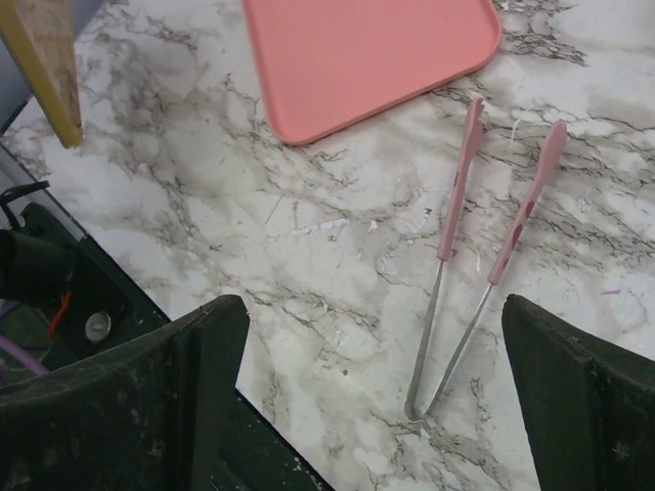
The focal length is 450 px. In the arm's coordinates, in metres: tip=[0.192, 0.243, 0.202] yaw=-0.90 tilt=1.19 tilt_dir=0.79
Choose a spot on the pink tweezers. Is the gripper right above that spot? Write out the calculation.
Pink tweezers: at (556, 140)
Going straight down, the gripper lands at: (456, 348)
Gap right in the picture ≈ 0.083 m
Gap up in the picture ≈ 0.141 m
Picture right, in the arm's axes = (cos(yaw), sin(yaw)) = (cos(-0.90), sin(-0.90)) = (0.622, -0.783)
Picture up, in the arm's axes = (-sin(yaw), cos(yaw)) = (0.783, 0.622)
Move = gap right * picture right + gap up * picture up = 0.083 * (0.622, -0.783) + 0.141 * (0.783, 0.622) = (0.162, 0.023) m
New position = tip + move = (0.192, 0.243) + (0.162, 0.023) = (0.354, 0.266) m
Distance to move = sqrt(0.162^2 + 0.023^2) = 0.164 m
Lined up (within 0.02 m)? 0.164 >= 0.02, so no
